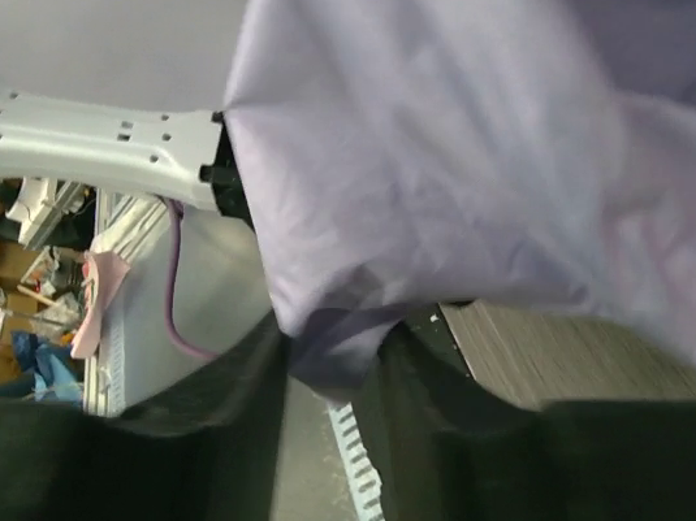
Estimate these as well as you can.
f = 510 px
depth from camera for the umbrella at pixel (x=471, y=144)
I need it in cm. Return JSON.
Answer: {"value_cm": 11.4}
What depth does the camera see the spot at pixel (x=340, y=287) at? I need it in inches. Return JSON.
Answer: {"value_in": 4.5}
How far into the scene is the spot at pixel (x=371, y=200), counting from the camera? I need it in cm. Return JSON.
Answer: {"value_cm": 11.7}
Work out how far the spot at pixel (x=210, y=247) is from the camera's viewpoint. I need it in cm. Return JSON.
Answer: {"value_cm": 65.4}
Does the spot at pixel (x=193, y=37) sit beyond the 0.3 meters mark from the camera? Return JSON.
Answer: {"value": true}
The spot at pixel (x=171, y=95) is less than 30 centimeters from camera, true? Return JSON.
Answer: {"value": false}
